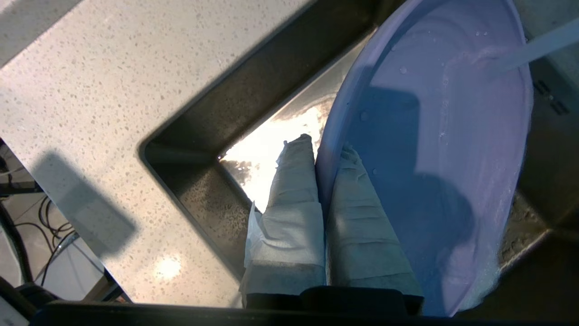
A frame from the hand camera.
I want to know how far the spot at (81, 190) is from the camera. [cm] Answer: 29.2 centimeters or so.
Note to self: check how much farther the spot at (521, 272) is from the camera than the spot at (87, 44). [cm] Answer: Something like 17.9 centimeters.
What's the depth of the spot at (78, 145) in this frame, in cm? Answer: The spot at (78, 145) sits about 29.3 centimeters away.
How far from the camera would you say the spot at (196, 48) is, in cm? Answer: 29.4 centimeters from the camera.
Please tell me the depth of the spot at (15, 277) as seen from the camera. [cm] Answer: 105.1 centimeters or so.
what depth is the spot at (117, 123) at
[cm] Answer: About 29.3 centimeters from the camera.
